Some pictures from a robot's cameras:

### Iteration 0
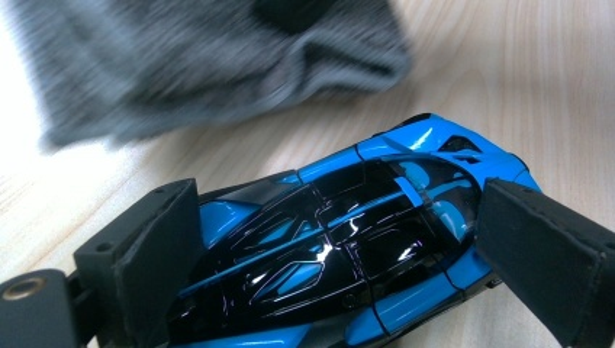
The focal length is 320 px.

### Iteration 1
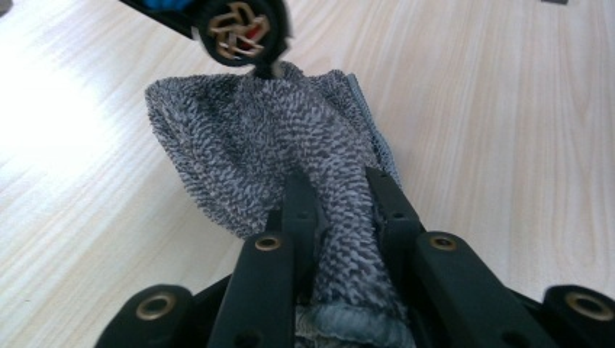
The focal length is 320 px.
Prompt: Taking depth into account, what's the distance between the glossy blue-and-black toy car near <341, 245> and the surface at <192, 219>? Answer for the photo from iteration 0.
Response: approx. 42 mm

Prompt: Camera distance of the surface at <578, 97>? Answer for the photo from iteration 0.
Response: approx. 176 mm

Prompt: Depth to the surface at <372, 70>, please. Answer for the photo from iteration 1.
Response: approx. 224 mm

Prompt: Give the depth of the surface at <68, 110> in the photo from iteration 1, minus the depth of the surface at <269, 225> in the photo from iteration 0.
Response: 98 mm

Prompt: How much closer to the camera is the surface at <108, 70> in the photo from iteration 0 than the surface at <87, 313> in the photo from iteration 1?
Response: 29 mm

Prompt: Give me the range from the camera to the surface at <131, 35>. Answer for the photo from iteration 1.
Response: approx. 237 mm

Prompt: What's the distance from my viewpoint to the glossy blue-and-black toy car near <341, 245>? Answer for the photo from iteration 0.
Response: approx. 92 mm

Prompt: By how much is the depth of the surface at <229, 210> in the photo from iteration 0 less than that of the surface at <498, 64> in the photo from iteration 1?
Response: 137 mm

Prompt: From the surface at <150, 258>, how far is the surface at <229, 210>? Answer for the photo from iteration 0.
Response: approx. 34 mm

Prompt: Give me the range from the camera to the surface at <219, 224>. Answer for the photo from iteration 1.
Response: approx. 149 mm

